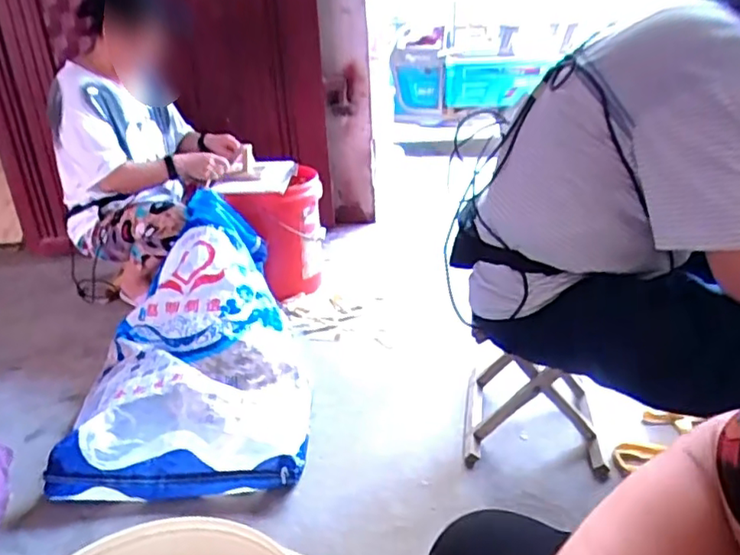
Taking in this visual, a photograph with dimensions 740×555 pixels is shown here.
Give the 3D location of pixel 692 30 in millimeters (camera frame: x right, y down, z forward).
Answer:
(427, -327, 797)

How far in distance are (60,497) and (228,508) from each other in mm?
308

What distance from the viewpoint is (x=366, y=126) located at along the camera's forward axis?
7.507 ft

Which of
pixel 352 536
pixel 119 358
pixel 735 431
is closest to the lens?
pixel 735 431

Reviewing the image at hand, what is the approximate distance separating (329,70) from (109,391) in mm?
1339

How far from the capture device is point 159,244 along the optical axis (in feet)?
5.258

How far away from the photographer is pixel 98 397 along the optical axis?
129.7cm

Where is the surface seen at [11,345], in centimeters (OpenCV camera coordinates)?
(-98.8, 18.7, 166.0)

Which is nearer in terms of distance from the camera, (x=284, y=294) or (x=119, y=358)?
(x=119, y=358)

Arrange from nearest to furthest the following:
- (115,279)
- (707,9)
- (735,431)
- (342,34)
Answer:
(735,431) → (707,9) → (115,279) → (342,34)

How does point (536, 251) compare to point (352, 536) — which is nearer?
point (536, 251)

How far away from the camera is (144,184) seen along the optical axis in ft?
5.669

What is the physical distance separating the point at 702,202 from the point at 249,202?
3.844ft

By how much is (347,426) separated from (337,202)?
1358 mm

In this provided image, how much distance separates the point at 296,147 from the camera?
2388mm

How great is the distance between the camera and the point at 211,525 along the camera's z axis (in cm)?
62.3

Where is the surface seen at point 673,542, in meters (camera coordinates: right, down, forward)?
(0.161, 0.140, 0.318)

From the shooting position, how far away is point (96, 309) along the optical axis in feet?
6.054

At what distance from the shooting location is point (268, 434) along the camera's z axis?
1156 mm

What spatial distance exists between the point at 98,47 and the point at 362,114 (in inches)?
37.12

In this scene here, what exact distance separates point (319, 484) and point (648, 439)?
71.6 centimetres

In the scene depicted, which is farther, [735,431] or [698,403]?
[698,403]

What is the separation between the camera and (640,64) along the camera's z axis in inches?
32.38
